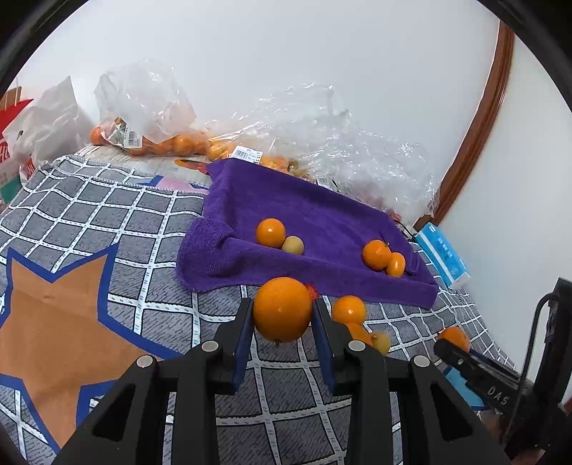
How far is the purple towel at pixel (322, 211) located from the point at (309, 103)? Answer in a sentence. The actual distance between the purple towel at pixel (322, 211) and the point at (309, 103) is close to 0.210 meters.
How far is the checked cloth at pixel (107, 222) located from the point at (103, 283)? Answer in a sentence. The actual distance between the checked cloth at pixel (107, 222) and the point at (103, 283) is close to 0.079 meters.
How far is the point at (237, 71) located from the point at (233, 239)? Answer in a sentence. The actual distance between the point at (237, 71) and the point at (233, 239) is close to 0.405 meters.
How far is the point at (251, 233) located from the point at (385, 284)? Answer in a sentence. The actual distance between the point at (251, 233) and the point at (385, 284) is close to 0.162 meters.
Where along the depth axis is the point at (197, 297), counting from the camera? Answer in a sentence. The distance between the lens and the point at (197, 297) is 0.155 meters.
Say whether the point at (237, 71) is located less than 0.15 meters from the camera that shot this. No.
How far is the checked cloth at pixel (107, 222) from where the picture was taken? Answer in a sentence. The photo places the checked cloth at pixel (107, 222) at a depth of 0.165 meters.
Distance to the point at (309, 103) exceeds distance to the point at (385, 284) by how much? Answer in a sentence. Taking the point at (385, 284) as the reference, the point at (309, 103) is farther away by 0.119 meters.
